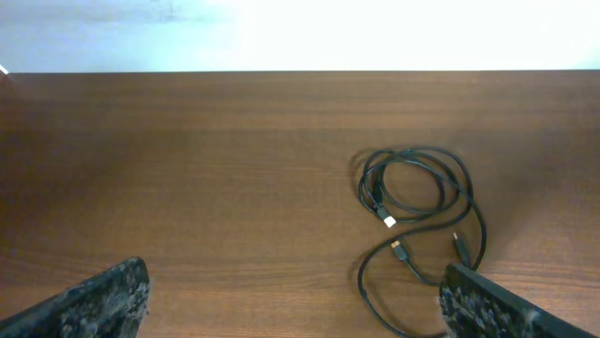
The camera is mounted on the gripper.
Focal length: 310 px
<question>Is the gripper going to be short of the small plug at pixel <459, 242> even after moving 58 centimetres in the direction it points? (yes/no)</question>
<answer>no</answer>
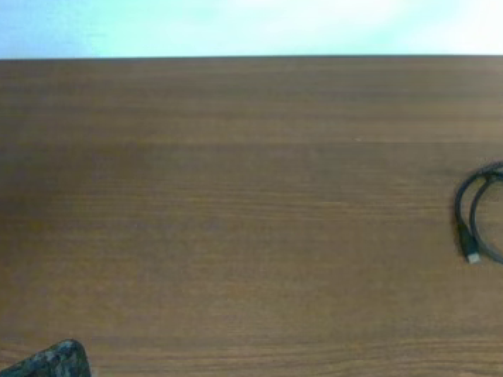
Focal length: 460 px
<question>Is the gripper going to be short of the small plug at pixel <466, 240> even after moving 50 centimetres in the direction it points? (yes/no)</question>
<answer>no</answer>
